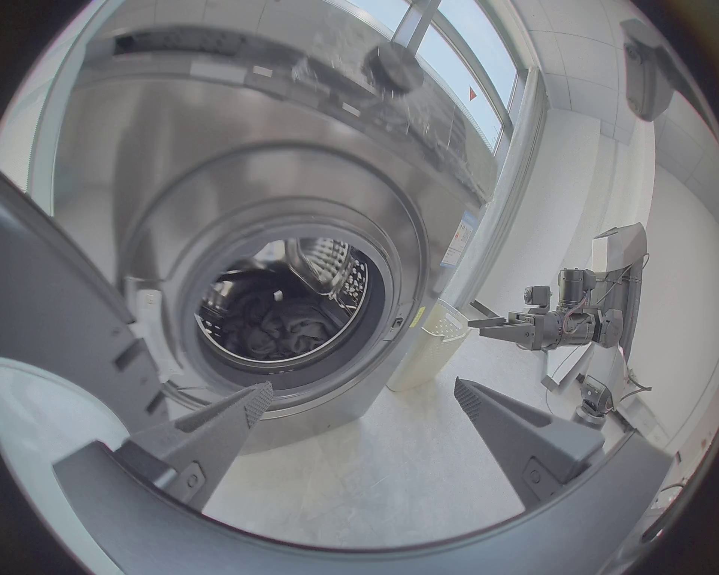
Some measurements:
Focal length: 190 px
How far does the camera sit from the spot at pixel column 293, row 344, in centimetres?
37.8 cm
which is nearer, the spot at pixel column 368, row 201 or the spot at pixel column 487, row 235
the spot at pixel column 368, row 201
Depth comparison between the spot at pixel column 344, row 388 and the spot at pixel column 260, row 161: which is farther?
the spot at pixel column 344, row 388
